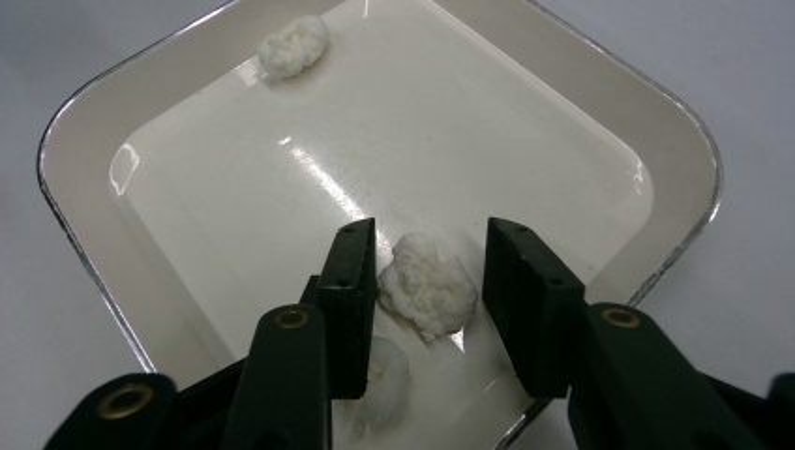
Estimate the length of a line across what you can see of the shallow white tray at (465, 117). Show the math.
Physical size ~ 17.2 cm
Opposite edges: (62, 220), (683, 106)
Size in pixels = sqrt((683 - 62)**2 + (220 - 106)**2) = 631 px
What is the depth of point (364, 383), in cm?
7.6
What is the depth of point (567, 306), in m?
0.068
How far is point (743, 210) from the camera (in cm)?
12.2
